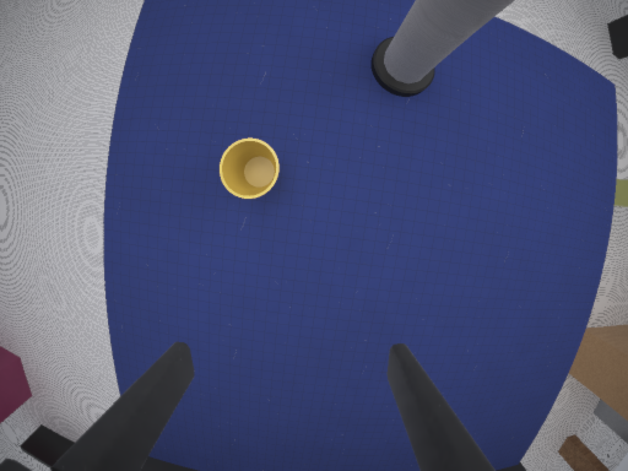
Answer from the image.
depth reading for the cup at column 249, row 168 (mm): 395
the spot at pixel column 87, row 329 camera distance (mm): 1247
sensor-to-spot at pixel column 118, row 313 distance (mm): 428
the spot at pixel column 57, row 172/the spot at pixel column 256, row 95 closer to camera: spot at pixel column 256, row 95
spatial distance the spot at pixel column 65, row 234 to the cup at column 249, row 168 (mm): 1382
